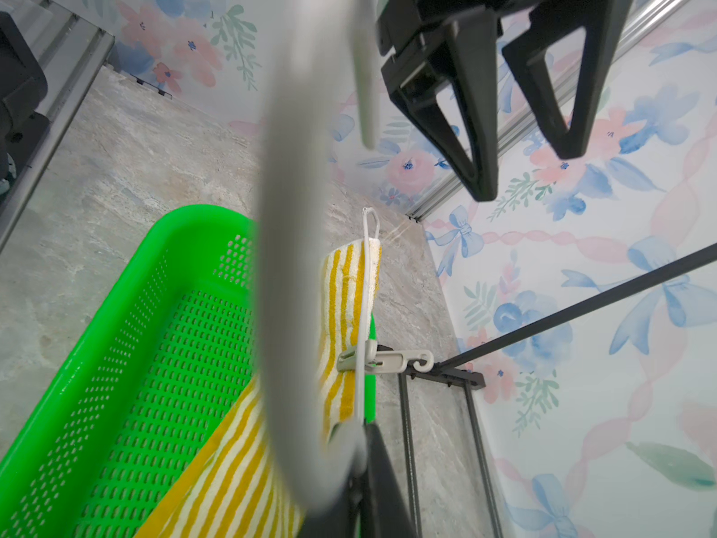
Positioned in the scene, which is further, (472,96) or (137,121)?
(137,121)

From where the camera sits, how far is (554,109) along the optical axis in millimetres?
179

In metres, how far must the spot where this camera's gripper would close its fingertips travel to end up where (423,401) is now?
0.477

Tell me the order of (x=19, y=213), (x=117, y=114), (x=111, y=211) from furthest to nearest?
1. (x=117, y=114)
2. (x=111, y=211)
3. (x=19, y=213)

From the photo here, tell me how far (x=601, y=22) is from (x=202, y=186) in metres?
0.464

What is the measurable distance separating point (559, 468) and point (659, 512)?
0.410 ft

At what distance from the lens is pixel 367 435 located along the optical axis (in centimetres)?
8.6

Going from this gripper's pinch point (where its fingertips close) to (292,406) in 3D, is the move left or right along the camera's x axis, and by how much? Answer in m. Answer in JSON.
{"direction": "left", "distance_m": 0.017}

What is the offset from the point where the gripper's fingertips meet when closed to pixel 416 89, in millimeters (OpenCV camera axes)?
(28, -138, 61)

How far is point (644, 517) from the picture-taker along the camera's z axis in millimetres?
430

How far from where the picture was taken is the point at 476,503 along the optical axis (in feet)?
1.633

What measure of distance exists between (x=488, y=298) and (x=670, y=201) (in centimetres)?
33.7

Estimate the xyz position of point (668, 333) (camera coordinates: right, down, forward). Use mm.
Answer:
(477, 93, 453)

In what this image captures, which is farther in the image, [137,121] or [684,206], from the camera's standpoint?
[684,206]

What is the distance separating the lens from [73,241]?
31.8cm

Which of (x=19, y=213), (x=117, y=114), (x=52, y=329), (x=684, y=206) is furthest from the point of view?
(x=684, y=206)

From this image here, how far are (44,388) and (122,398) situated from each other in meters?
0.055

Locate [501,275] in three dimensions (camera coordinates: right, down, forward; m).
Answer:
(0.324, 0.013, 0.675)

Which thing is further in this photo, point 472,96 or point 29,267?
point 29,267

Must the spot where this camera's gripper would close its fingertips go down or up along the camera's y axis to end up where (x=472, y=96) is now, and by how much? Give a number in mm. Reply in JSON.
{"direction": "up", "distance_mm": 119}

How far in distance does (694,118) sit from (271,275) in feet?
2.408

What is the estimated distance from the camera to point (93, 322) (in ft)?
0.715

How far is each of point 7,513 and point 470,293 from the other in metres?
0.726

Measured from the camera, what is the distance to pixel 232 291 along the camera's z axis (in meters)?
0.385

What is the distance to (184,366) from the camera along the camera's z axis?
0.322 meters

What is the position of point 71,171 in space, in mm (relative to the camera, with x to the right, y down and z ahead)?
(-327, -104, 350)

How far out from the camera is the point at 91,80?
0.416 m
